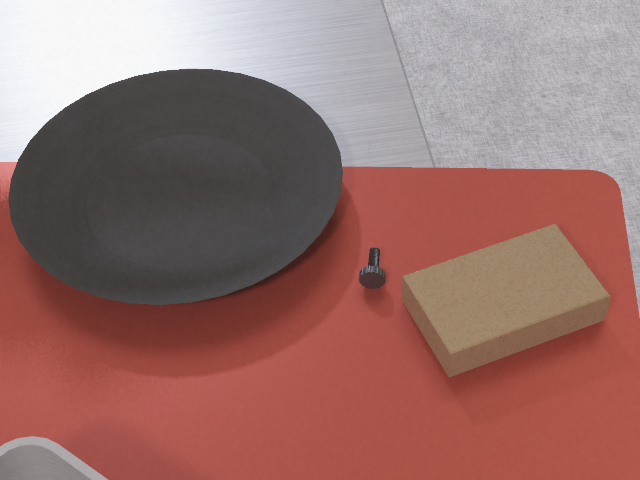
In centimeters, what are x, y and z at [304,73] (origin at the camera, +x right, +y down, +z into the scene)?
(-1.0, -10.7, 80.4)

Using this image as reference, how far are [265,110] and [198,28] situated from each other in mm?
116

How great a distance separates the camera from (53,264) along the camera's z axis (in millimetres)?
671

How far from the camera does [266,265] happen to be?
667 millimetres

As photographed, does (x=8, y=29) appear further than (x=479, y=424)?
Yes

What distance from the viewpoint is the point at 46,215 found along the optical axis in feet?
2.311

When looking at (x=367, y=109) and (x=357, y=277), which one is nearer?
(x=357, y=277)

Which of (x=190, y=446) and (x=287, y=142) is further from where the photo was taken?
(x=287, y=142)

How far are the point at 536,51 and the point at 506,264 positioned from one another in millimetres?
1489

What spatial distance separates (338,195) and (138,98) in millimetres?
153

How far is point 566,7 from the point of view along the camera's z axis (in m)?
2.164

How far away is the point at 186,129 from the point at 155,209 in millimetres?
67

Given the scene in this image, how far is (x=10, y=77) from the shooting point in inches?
31.97

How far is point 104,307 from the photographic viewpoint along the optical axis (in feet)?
2.216

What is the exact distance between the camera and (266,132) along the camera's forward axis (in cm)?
75.0

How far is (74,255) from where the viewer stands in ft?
2.246

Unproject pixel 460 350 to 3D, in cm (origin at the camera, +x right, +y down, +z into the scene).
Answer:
(7.0, 5.5, 62.2)
